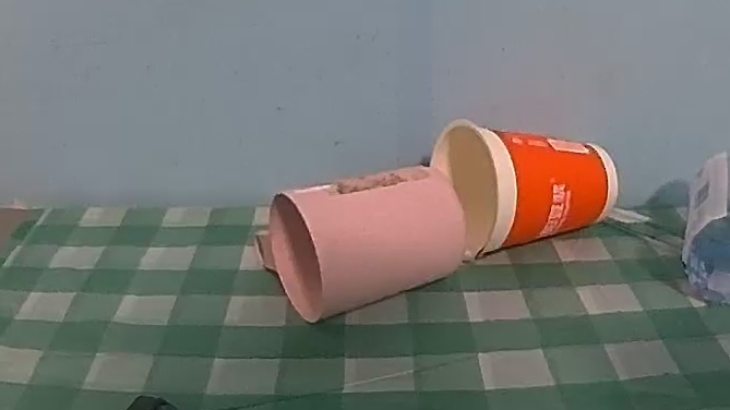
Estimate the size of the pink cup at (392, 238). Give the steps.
Physical size ≈ 11.6 cm
Edges: (274, 261), (465, 224)
Size in pixels = √((465 − 274)² + (261 − 224)²) = 195 px
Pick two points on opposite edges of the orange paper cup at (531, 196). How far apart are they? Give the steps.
Physical size ≈ 7.1 cm
Edges: (514, 132), (543, 238)
Size in pixels = √((543 − 514)² + (238 − 132)²) = 110 px
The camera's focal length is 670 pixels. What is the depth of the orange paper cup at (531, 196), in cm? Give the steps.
Distance from the camera = focal length × physical size / size in pixels = 670 × 7.1 / 110 = 43.2 cm
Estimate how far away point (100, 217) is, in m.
0.46
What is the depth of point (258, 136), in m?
0.47
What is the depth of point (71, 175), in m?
0.47
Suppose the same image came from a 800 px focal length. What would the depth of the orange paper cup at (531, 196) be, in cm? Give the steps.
Distance from the camera = focal length × physical size / size in pixels = 800 × 7.1 / 110 = 51.6 cm
